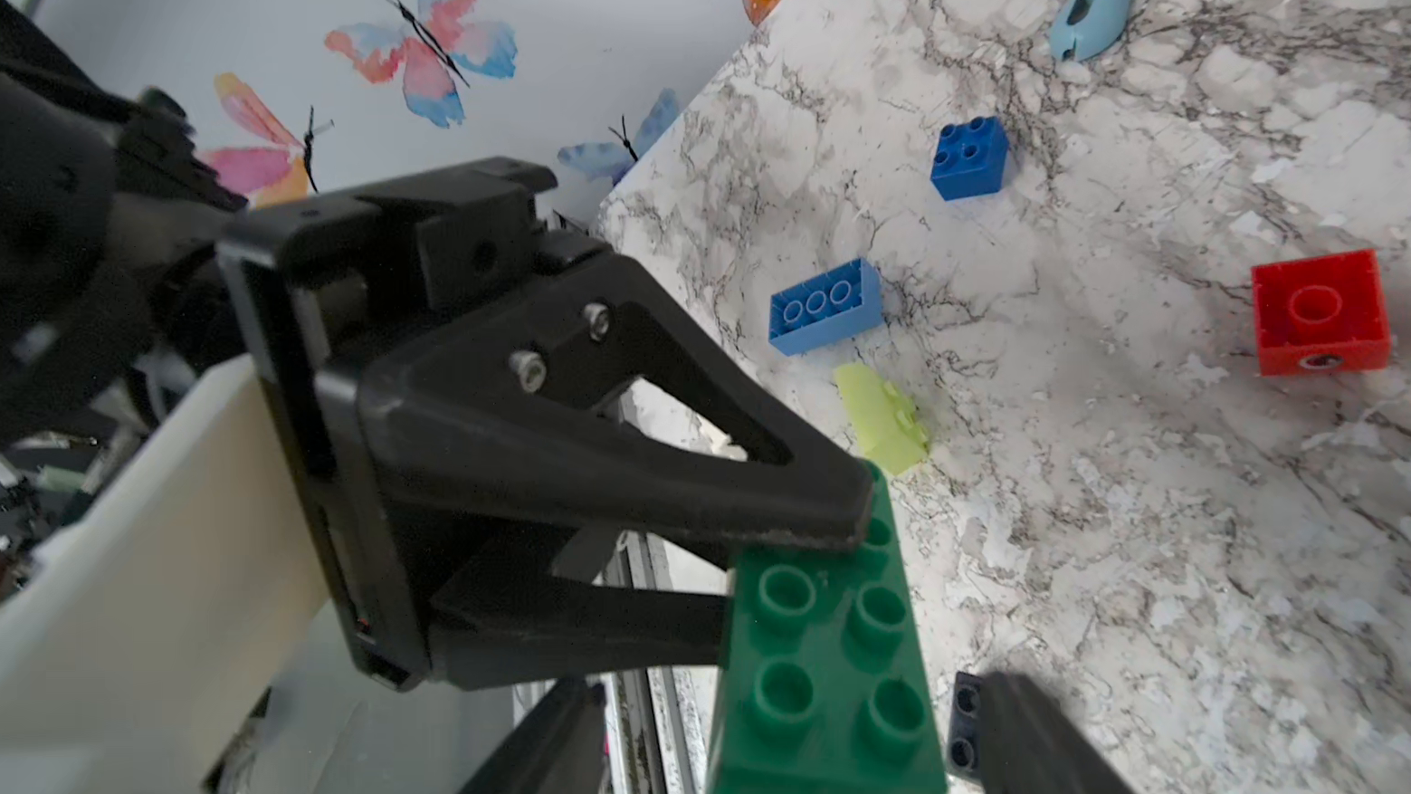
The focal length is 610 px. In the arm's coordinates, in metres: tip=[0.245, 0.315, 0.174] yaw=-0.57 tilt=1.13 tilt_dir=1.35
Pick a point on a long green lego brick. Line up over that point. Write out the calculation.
Long green lego brick: at (827, 771)
Where the gripper would land: (778, 717)
Offset right in the image ≈ 0.013 m
Offset up in the image ≈ -0.007 m
Image right, in the arm's axes = (cos(yaw), sin(yaw)) = (cos(-0.57), sin(-0.57)) = (0.842, -0.540)
Image up, in the arm's axes = (-sin(yaw), cos(yaw)) = (0.540, 0.842)
Move = offset right · image right + offset up · image up = 0.013 · (0.842, -0.540) + (-0.007) · (0.540, 0.842) = (0.007, -0.013) m
New position = tip + move = (0.245, 0.315) + (0.007, -0.013) = (0.252, 0.302) m
Length of the move = √(0.007² + (-0.013)²) = 0.015 m
Lined up to begin with (within 0.02 m)? 0.015 < 0.02, so yes
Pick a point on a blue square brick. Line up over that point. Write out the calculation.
Blue square brick: at (972, 145)
Where the gripper would land: (778, 717)
Offset right in the image ≈ 0.021 m
Offset up in the image ≈ 0.249 m
Image right, in the arm's axes = (cos(yaw), sin(yaw)) = (cos(-0.57), sin(-0.57)) = (0.842, -0.540)
Image up, in the arm's axes = (-sin(yaw), cos(yaw)) = (0.540, 0.842)
Move = offset right · image right + offset up · image up = 0.021 · (0.842, -0.540) + 0.249 · (0.540, 0.842) = (0.152, 0.198) m
New position = tip + move = (0.245, 0.315) + (0.152, 0.198) = (0.397, 0.513) m
Length of the move = √(0.152² + 0.198²) = 0.250 m
Lined up to begin with (within 0.02 m)? 0.250 ≥ 0.02, so no
